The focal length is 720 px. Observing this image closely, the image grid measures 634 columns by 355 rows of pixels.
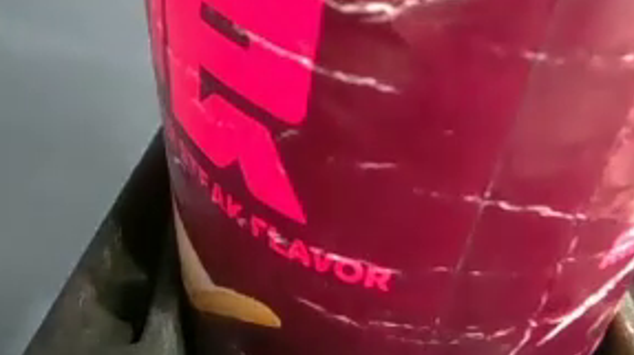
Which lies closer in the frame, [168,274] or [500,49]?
[500,49]

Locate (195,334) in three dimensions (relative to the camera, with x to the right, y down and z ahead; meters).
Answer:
(-0.015, 0.020, 0.092)

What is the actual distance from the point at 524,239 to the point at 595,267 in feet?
0.037

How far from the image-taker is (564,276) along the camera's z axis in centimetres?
6.9

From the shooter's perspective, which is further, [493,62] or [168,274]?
[168,274]

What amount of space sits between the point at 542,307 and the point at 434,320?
0.011 m

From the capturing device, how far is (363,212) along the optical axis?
2.44 inches

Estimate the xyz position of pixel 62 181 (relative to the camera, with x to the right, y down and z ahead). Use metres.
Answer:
(-0.067, 0.001, 0.190)

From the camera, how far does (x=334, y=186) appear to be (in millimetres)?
61

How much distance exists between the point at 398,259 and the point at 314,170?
0.039 feet

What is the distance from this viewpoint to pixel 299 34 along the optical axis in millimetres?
52

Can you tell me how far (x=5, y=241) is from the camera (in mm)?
176

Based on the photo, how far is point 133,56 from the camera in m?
0.225

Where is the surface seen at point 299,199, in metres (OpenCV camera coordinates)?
(-0.002, 0.002, 0.063)

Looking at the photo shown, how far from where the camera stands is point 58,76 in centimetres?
21.4

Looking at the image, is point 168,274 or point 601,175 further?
point 168,274

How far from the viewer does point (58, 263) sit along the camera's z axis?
0.573 feet

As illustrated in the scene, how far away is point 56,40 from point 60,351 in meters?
0.166

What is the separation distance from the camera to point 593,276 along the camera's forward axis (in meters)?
0.071

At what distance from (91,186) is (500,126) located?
0.155 m

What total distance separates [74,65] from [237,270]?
164 mm
